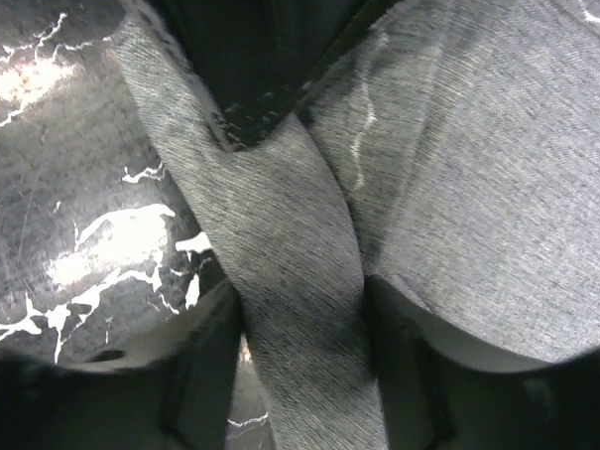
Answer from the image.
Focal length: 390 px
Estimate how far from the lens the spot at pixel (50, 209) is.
The camera is 13.5 cm from the spot at pixel (50, 209).
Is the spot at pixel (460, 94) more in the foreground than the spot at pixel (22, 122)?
No
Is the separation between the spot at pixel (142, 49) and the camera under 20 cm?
Yes
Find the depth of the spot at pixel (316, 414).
Its depth is about 13.7 cm.
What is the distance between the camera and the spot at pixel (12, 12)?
It's about 12.1 cm away.
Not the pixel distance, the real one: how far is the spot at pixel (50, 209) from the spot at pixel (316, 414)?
11.8 cm or so.
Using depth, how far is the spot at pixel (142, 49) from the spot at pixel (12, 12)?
Close to 4.0 cm.
